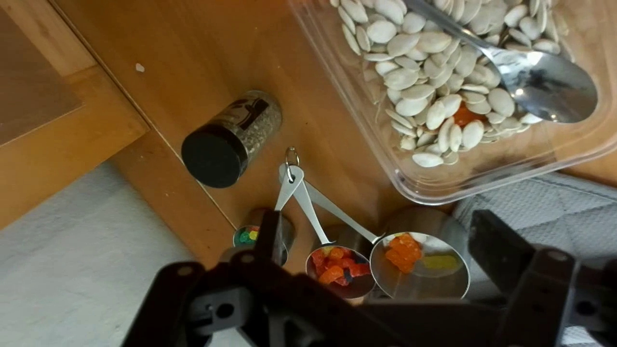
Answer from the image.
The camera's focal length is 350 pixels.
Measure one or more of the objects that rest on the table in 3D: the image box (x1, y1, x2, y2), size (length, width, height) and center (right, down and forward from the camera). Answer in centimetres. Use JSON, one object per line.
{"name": "spice jar", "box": [181, 90, 282, 188], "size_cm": [4.3, 4.2, 8.9], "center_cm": [-5.2, -3.2, 27.5]}

